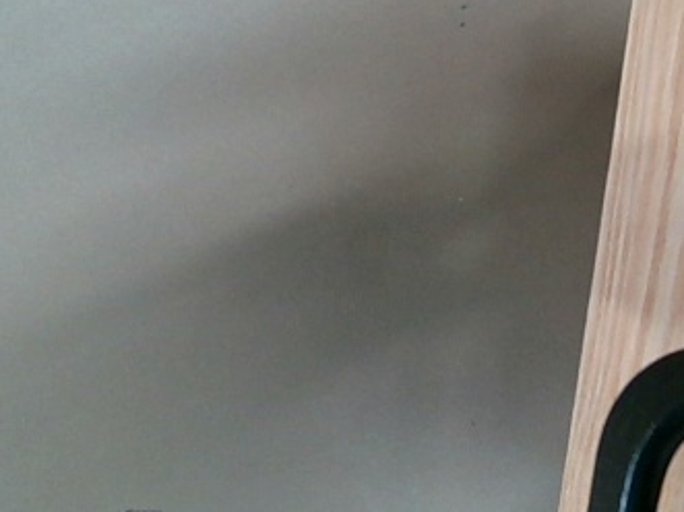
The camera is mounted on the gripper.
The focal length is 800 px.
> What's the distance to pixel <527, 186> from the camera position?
37.3 centimeters.
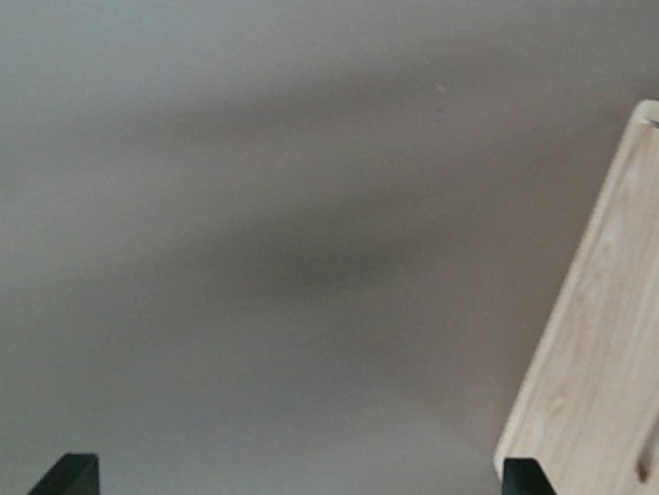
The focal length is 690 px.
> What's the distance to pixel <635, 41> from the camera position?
48.6 centimeters.
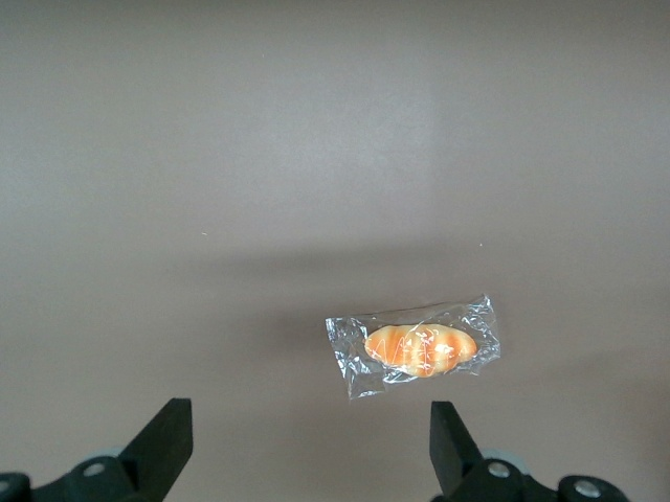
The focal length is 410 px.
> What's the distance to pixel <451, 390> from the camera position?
51.4 centimeters.
